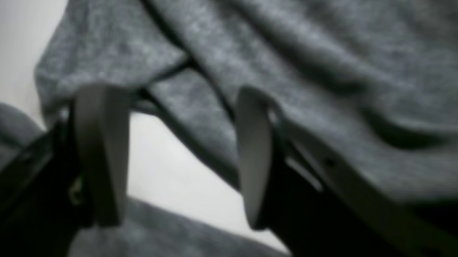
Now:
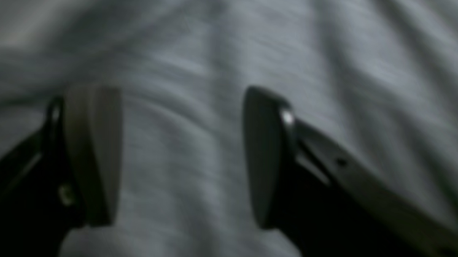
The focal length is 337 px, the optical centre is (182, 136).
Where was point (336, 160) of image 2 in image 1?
on the gripper
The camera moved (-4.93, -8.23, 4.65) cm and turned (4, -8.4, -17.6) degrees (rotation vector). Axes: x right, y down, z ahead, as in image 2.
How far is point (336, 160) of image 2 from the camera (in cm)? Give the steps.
In image 1: it moves with the camera, so can't triangulate
Estimated depth ≈ 7.5 cm
